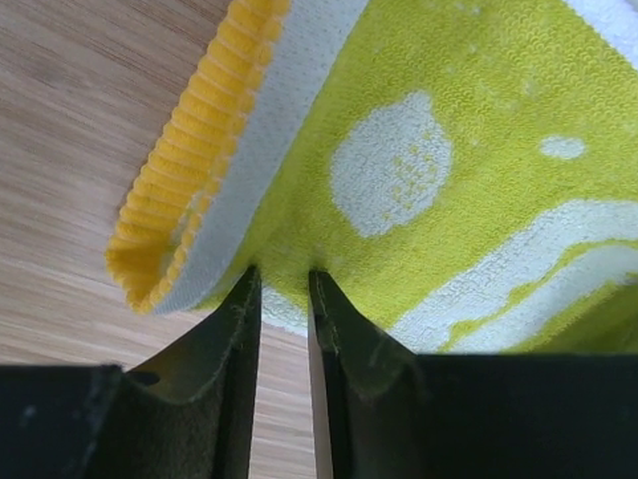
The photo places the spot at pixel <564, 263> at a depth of 15.7 cm.
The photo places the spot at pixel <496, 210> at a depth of 13.7 cm.
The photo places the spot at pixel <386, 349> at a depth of 8.8 cm.
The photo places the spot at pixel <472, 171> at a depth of 12.7 cm.
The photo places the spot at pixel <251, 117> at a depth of 10.9 cm.
